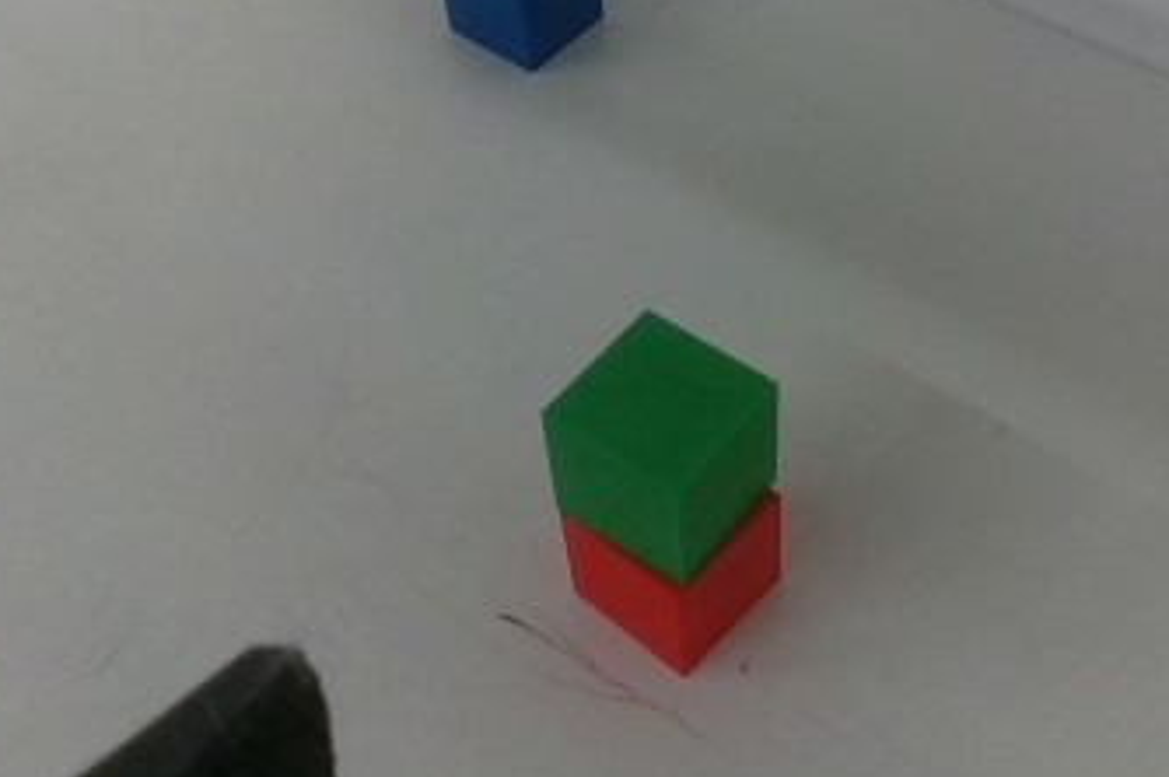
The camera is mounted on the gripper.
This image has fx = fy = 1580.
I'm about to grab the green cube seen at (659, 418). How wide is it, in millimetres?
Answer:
about 65 mm
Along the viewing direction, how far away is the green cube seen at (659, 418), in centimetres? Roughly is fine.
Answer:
about 45 cm
